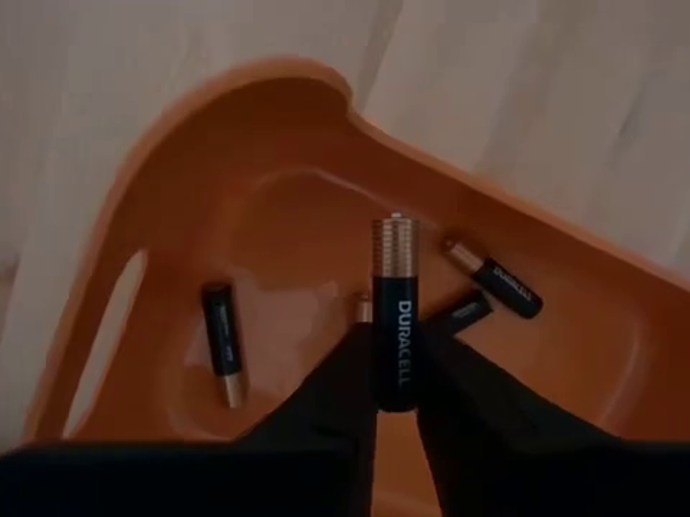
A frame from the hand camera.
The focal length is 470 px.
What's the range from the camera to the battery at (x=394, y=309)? around 88 millimetres
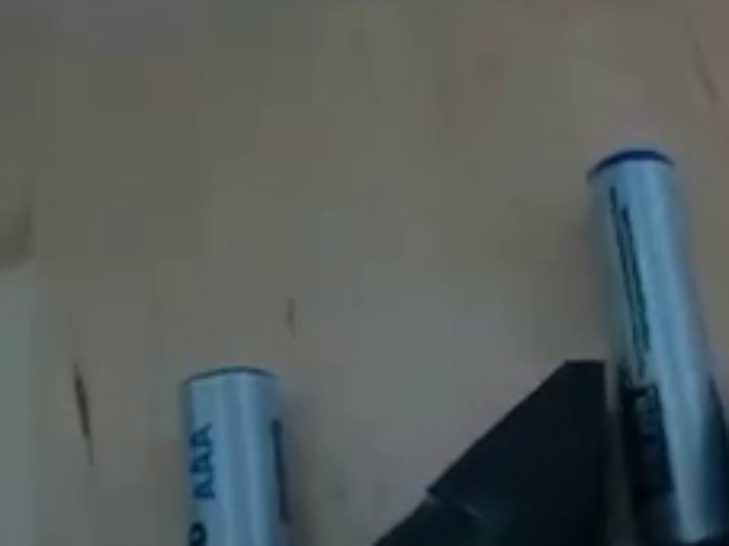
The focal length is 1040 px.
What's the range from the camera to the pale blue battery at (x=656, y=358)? around 96 millimetres
